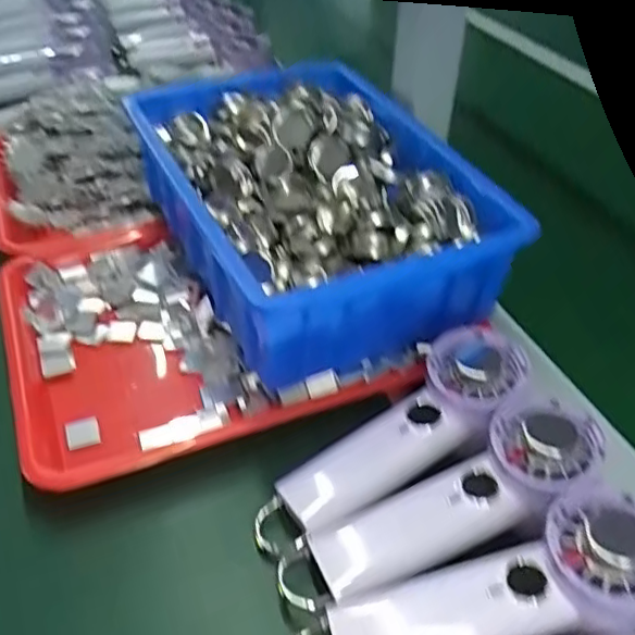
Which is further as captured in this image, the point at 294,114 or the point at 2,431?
the point at 294,114

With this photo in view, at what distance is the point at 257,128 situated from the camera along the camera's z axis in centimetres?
50.7

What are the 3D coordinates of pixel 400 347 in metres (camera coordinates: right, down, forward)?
(0.057, 0.021, 0.460)

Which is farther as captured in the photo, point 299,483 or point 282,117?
point 282,117

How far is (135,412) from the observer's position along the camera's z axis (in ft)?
1.54

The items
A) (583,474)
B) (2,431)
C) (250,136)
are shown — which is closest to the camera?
(583,474)

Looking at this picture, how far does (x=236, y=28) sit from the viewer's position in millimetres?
871

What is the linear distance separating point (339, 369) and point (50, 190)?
36.5cm

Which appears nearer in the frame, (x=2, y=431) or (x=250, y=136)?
(x=2, y=431)

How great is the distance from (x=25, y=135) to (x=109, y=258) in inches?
7.77

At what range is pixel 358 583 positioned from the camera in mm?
350

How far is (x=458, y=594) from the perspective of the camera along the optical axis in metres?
0.34

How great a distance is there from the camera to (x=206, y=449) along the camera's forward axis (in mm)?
420

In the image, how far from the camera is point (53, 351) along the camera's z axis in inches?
18.96

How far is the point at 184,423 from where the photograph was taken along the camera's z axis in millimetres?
446

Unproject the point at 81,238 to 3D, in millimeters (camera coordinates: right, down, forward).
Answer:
(-195, -65, 553)

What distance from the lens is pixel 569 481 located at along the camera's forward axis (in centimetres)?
35.9

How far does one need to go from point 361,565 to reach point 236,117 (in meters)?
0.34

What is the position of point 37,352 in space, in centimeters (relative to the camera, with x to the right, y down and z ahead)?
(-20.1, 2.5, 48.1)

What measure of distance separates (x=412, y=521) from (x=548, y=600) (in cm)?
7.9

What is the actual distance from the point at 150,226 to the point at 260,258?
0.17 m

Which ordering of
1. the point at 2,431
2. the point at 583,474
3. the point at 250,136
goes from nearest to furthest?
the point at 583,474, the point at 2,431, the point at 250,136

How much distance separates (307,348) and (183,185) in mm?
160
